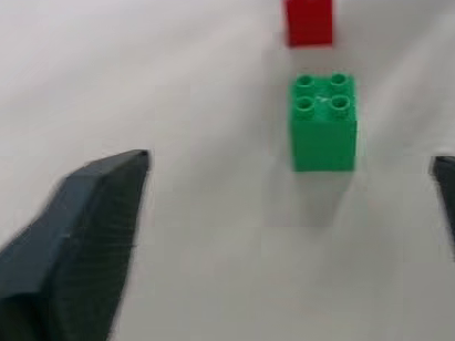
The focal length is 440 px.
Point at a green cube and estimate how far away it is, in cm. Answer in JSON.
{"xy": [321, 102], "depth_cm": 20.7}
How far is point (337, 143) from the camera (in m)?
0.207
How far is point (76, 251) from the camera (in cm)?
6.4
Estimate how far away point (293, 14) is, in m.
0.278
